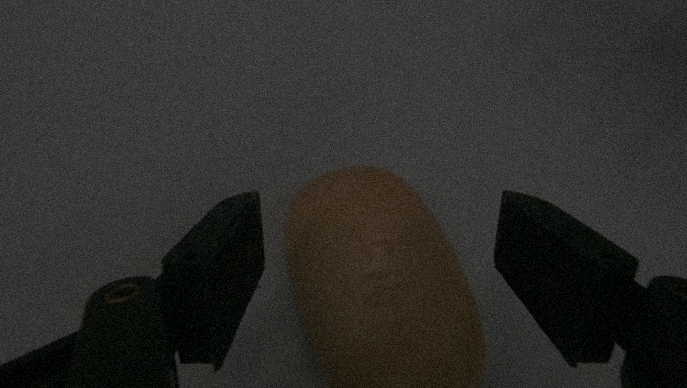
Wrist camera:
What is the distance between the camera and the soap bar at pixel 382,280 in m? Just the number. 0.114
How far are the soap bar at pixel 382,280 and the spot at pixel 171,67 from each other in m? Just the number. 0.168
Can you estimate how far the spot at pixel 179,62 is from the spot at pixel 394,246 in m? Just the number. 0.163
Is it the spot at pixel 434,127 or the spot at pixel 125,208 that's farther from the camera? spot at pixel 434,127
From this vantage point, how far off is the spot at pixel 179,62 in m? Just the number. 0.197
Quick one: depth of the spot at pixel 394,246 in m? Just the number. 0.119
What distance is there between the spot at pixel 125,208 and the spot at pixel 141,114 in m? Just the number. 0.055
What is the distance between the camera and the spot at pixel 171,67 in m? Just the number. 0.195
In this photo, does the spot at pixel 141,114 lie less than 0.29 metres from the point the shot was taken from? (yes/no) yes
